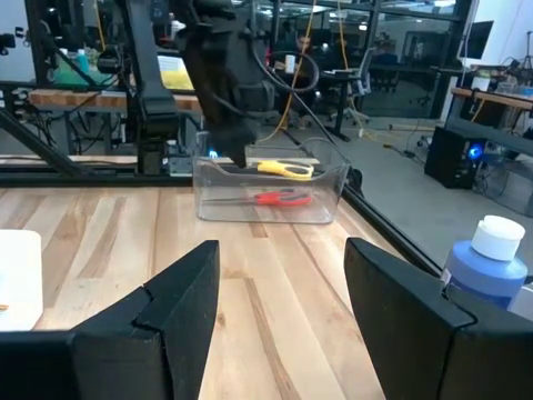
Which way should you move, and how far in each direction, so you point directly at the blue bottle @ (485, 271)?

Right: 15 cm; down: 8 cm.

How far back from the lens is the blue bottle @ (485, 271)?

25 cm.

